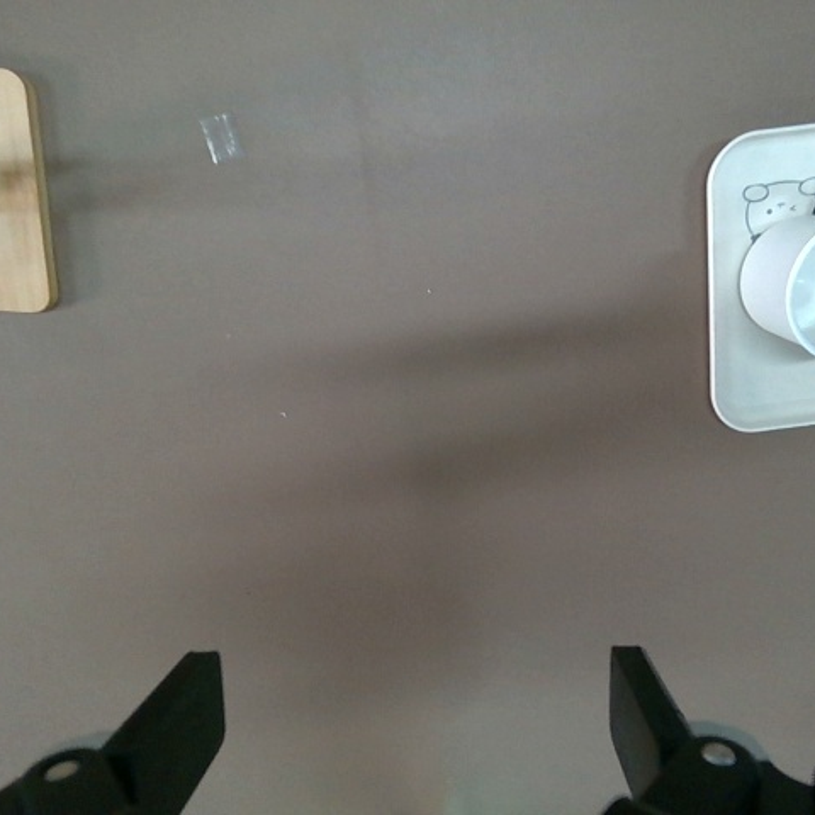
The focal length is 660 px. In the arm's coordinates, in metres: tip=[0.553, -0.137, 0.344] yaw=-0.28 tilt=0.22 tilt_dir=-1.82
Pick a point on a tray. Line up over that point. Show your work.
Tray: at (768, 386)
Where the gripper would land: (444, 354)
Offset right in the picture ≈ 0.250 m
Offset up in the picture ≈ -0.029 m
Picture right, in the arm's axes = (cos(yaw), sin(yaw)) = (cos(-0.28), sin(-0.28)) = (0.961, -0.276)
Picture up, in the arm's axes = (-sin(yaw), cos(yaw)) = (0.276, 0.961)
Move = offset right · picture right + offset up · picture up = 0.250 · (0.961, -0.276) + (-0.029) · (0.276, 0.961) = (0.232, -0.097) m
Goal = tip + move = (0.553, -0.137) + (0.232, -0.097) = (0.785, -0.234) m
Distance to move = √(0.232² + (-0.097)²) = 0.251 m
Lined up before the move (within 0.02 m)? 0.251 ≥ 0.02, so no
